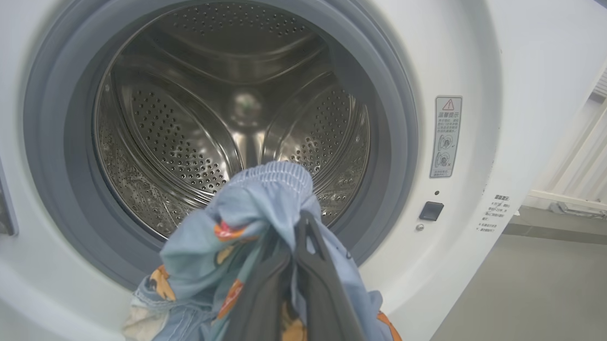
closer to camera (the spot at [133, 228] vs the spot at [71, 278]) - the spot at [71, 278]
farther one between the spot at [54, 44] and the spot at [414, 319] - the spot at [414, 319]
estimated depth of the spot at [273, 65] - 17.7in
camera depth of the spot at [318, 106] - 20.4in
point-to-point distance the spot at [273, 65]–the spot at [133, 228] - 12.5in
